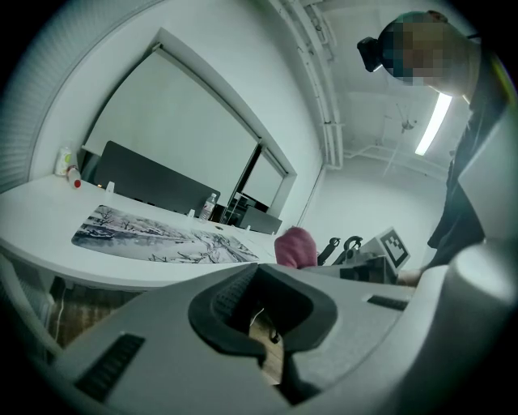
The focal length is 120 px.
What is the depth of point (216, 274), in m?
0.083
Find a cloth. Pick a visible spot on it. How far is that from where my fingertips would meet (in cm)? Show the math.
Where the fingertips would meet: at (266, 261), depth ≈ 11.0 cm
Cloth: at (295, 246), depth ≈ 17.0 cm
Forward = object depth - fingertip depth = 17.0 - 11.0 = 6.0 cm
Right of the fingertips ≈ 4.7 cm
Down from the fingertips ≈ 0.6 cm
Distance = sqrt(forward^2 + right^2 + down^2) = sqrt(6.0^2 + 4.7^2 + 0.6^2) = 7.6 cm
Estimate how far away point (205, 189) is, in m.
0.843
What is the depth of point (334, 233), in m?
2.458
